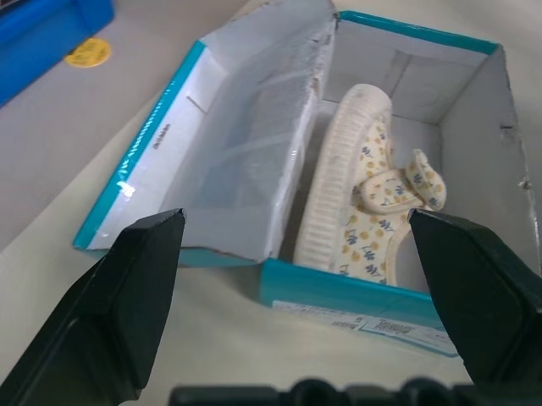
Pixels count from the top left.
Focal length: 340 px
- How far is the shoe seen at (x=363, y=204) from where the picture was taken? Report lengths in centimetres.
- approximately 21.7 cm
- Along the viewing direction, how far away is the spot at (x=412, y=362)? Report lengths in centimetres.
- approximately 19.9 cm
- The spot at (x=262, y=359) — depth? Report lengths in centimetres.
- approximately 19.6 cm
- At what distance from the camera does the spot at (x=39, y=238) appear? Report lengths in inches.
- approximately 9.0 in
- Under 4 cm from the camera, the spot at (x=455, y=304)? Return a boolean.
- false
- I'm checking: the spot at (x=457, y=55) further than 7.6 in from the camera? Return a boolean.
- true
